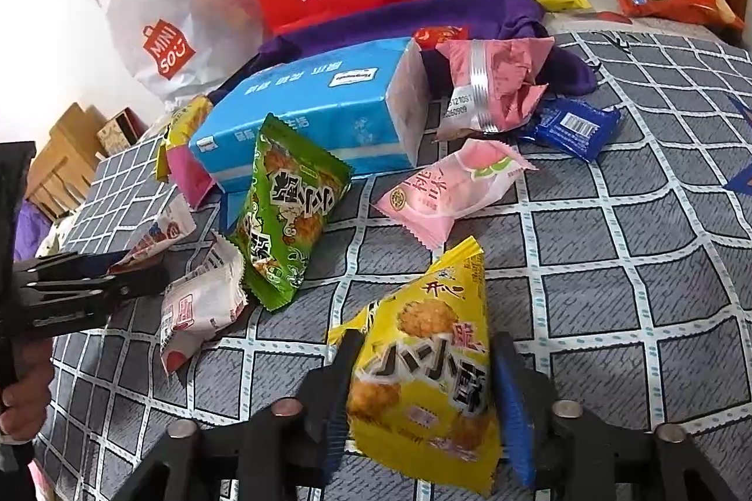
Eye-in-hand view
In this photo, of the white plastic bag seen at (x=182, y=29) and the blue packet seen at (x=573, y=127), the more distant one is the white plastic bag.
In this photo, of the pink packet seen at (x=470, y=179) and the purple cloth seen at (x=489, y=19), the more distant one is the purple cloth.
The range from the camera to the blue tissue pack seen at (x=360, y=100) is 17.0 cm.
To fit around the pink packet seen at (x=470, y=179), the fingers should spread 2.9 cm.
